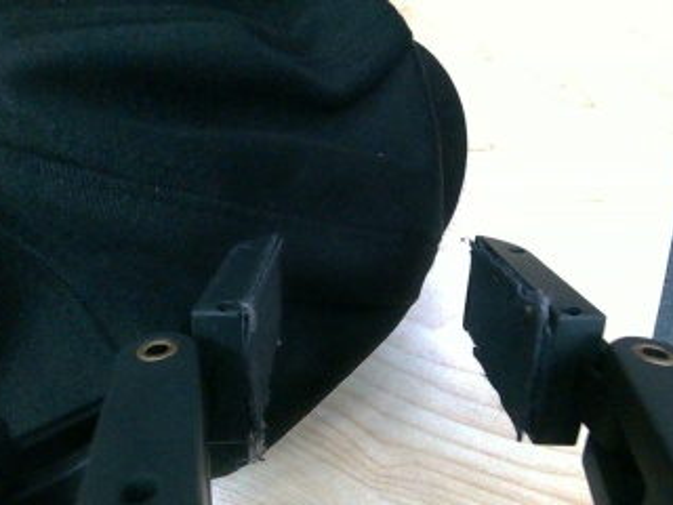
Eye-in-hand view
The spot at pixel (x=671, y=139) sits 278 millimeters from the camera.
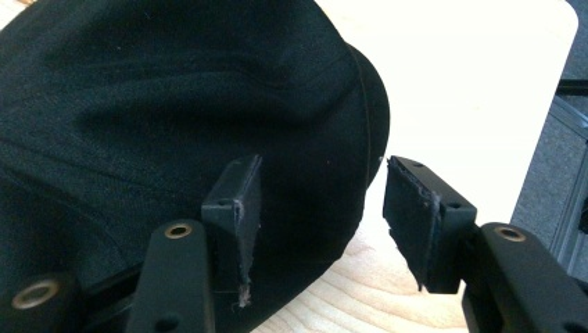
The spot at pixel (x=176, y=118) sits 129 millimeters from the camera.
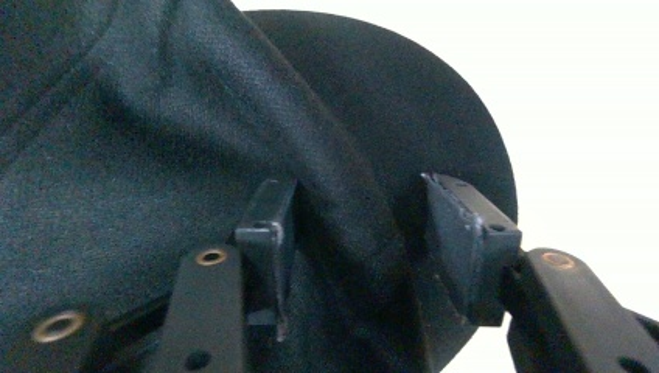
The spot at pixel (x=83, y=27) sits 120 millimeters from the camera.
